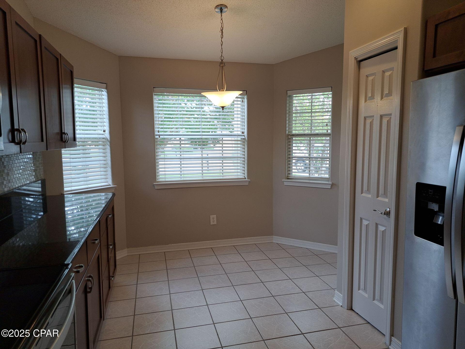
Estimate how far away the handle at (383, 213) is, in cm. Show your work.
Opposite edges: (373, 209), (390, 212)
Physical span ≈ 12.5 cm
Apparent span = √((390 − 373)² + (212 − 209)²) = 17 px
Focal length ≈ 320 px
Distance = focal length × physical span ÷ apparent span = 320 × 12.5 ÷ 17 = 235.3 cm
